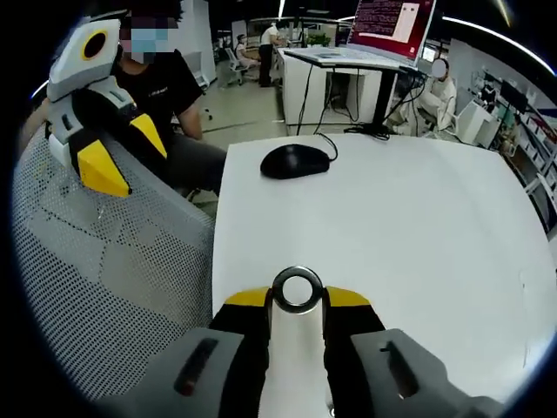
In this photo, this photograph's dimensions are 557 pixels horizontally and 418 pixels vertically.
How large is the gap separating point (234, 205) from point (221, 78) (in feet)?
15.888

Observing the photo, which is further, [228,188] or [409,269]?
[228,188]

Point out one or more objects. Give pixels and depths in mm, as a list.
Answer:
- washer (297, 288): 189 mm
- black shirt (165, 87): 464 mm
- mouse (294, 160): 280 mm
- table (418, 226): 230 mm

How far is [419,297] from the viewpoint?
0.168 m

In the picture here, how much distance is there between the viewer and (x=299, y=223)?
0.241 meters

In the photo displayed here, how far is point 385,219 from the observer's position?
241 mm

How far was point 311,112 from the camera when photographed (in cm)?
182.1

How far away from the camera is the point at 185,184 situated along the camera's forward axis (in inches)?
23.97

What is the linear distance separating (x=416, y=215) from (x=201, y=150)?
661 mm

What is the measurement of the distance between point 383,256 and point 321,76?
1855 millimetres

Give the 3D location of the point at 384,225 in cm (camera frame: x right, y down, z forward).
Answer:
(12.9, 2.6, 23.4)

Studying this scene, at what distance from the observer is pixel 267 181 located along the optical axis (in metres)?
0.290

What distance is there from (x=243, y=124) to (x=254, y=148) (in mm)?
1928

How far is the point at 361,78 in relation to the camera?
4.989 ft

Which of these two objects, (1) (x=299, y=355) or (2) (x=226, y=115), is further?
(2) (x=226, y=115)

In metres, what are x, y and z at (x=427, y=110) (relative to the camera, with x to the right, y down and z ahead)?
(1.488, -1.061, 1.394)

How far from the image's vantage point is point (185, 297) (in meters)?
0.175

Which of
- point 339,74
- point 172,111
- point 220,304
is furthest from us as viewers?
point 339,74
